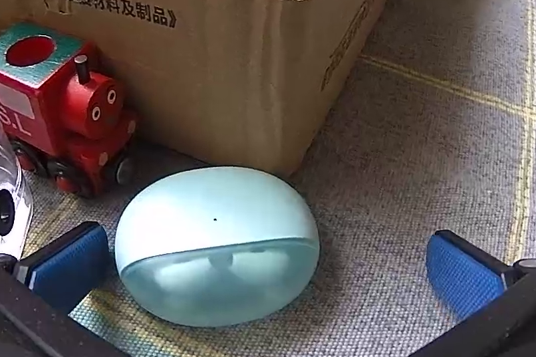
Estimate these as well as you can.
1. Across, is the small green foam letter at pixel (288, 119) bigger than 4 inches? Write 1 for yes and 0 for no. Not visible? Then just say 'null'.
null
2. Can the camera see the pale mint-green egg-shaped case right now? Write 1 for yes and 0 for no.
1
